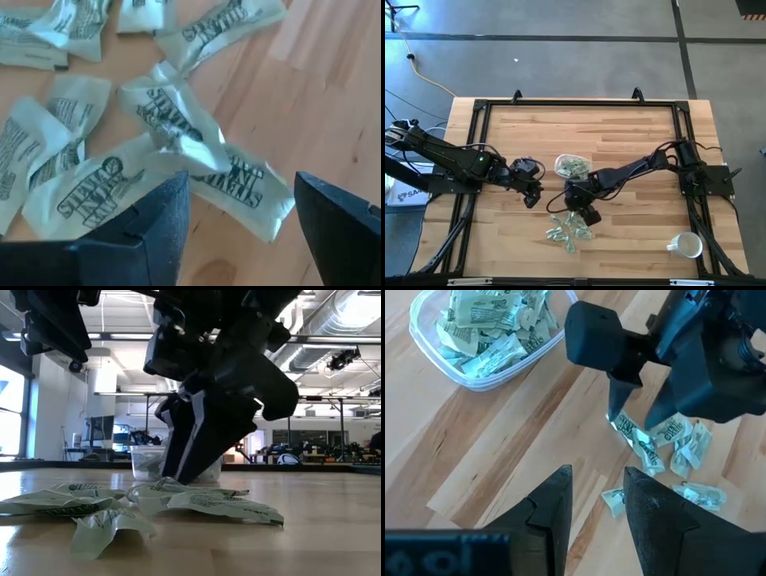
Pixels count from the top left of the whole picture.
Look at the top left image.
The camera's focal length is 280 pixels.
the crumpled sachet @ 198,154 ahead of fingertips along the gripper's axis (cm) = 0.6
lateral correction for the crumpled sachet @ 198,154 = left
